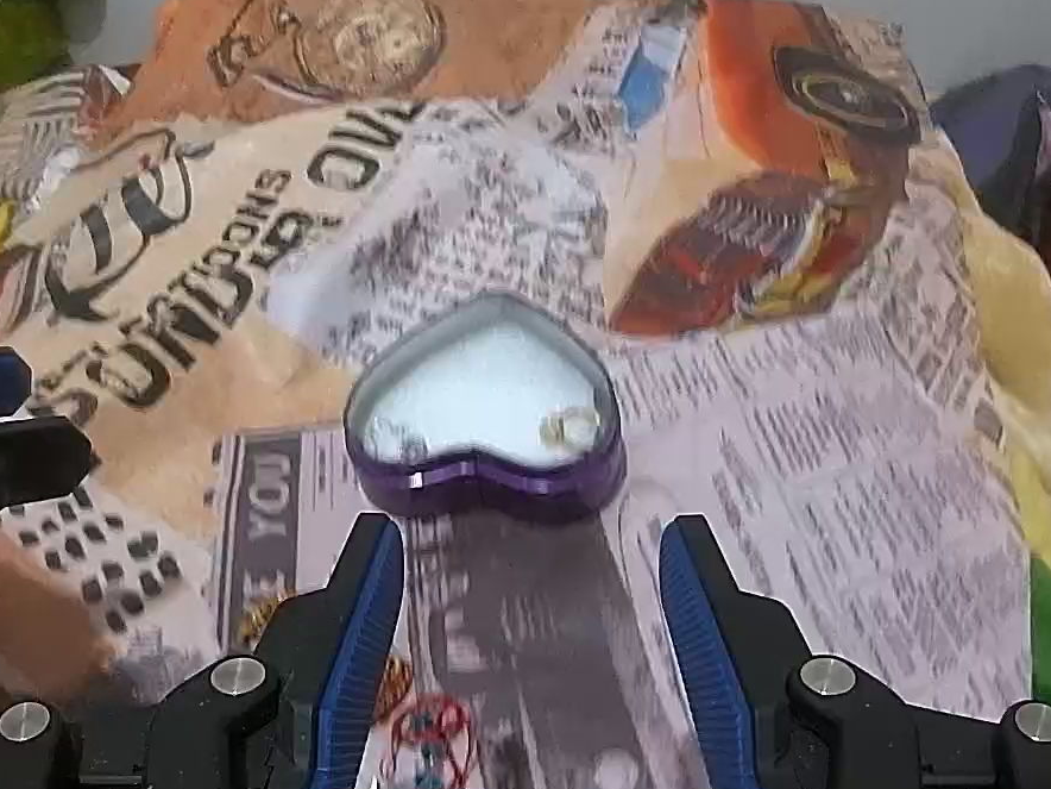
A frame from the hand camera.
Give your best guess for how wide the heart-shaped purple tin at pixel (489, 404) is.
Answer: 10.0 centimetres
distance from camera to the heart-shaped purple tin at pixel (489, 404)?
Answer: 27.5 centimetres
